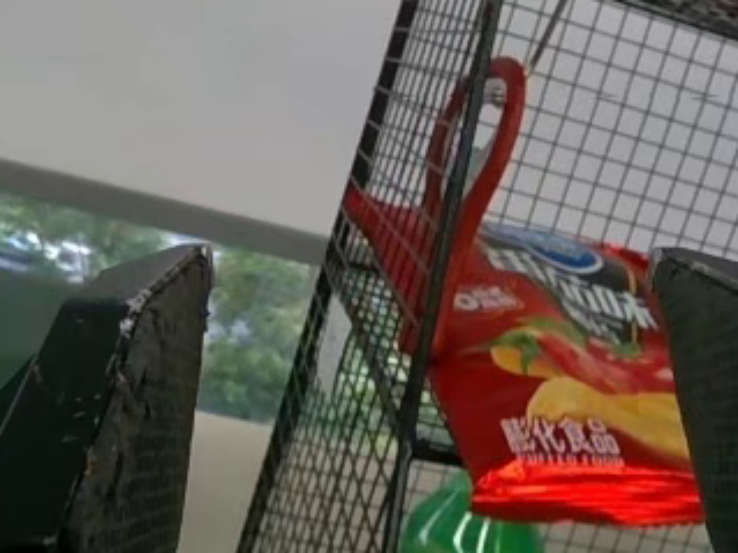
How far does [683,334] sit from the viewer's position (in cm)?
10.1

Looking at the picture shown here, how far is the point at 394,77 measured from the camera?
1.148ft

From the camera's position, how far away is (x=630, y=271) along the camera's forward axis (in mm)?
363

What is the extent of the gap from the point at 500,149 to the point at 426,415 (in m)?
0.078

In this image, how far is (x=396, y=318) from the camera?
0.285 meters

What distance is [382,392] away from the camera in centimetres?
26.1

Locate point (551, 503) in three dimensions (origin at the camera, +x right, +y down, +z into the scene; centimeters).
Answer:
(4.3, 5.3, 22.1)

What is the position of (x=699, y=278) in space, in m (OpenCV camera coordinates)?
(0.034, 0.000, 0.096)

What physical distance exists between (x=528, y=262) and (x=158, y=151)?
54.4 cm

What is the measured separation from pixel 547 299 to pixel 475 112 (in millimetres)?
82

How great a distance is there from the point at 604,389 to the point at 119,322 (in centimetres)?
20.5

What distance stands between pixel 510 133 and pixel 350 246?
0.341ft

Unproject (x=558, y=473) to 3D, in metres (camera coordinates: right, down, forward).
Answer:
(0.045, 0.046, 0.222)

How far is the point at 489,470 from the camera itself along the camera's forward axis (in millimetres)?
221

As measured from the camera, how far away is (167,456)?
0.084 meters

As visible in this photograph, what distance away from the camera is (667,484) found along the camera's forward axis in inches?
9.02

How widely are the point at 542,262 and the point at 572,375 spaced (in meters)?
0.087

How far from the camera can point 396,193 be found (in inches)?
12.89
